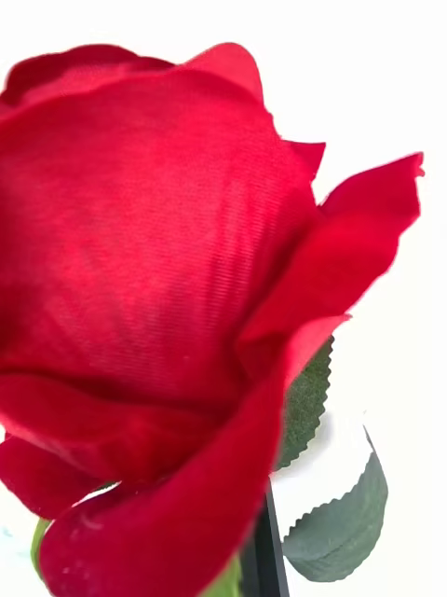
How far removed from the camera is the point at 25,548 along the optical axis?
146mm

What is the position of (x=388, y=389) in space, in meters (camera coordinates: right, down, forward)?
(0.060, 0.032, 0.129)

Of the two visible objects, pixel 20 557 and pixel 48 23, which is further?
pixel 20 557

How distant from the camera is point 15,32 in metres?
0.125

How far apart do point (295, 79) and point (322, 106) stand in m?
0.012

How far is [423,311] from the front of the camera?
124mm

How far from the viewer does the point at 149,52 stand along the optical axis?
0.399ft

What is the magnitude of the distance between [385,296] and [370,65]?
0.245 feet

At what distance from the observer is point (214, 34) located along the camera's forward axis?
11.9 cm

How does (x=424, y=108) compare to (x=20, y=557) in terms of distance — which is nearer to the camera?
(x=424, y=108)

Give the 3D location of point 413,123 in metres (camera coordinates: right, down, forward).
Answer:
(0.063, -0.057, 0.117)

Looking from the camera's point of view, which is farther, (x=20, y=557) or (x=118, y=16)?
(x=20, y=557)

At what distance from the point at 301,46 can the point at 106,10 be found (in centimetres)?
6.6

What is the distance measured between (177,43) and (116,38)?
0.021 metres

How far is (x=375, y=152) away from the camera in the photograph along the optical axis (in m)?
0.119

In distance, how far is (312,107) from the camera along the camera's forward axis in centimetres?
11.9

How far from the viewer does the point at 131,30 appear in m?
0.121

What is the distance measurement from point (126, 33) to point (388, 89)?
89 millimetres

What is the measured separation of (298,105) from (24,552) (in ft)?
0.650

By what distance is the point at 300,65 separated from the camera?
4.65 inches

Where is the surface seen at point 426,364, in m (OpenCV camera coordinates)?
(0.072, 0.022, 0.127)
